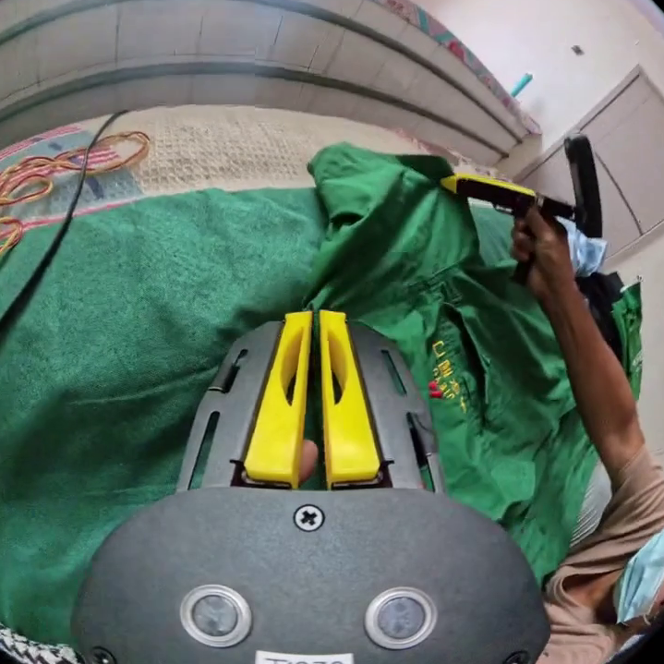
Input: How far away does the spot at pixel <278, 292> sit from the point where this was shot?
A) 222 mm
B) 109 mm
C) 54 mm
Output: A
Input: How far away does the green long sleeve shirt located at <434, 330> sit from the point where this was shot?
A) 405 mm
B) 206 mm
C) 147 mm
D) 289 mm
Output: D
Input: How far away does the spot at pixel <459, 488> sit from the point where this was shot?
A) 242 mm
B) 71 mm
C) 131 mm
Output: A
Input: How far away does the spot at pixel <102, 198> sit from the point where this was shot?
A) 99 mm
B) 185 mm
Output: B
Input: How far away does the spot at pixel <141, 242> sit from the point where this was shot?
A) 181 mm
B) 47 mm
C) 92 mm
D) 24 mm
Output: A
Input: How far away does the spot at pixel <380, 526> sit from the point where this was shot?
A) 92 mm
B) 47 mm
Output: B
